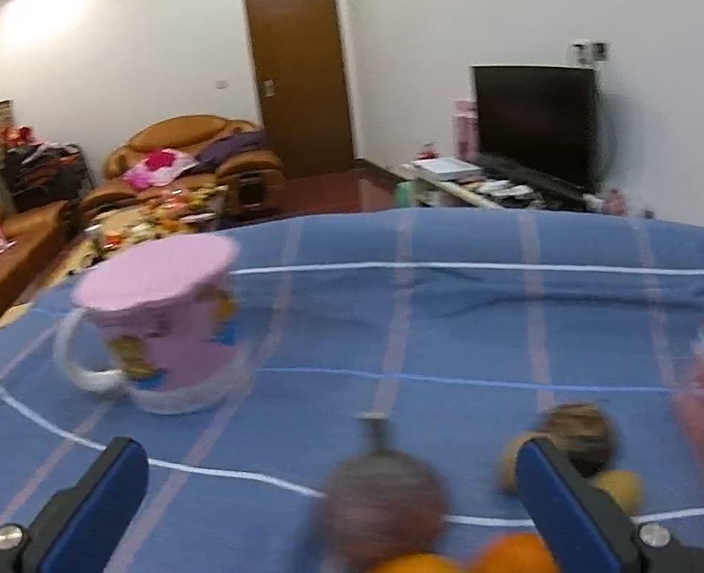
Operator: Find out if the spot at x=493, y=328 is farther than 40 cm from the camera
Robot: no
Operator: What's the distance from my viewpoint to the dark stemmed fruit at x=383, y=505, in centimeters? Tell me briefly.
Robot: Estimated at 13.5 cm.
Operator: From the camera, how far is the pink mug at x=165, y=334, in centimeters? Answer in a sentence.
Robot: I'd say 22.0 cm.
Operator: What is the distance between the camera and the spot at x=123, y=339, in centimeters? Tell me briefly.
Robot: Around 21.9 cm.
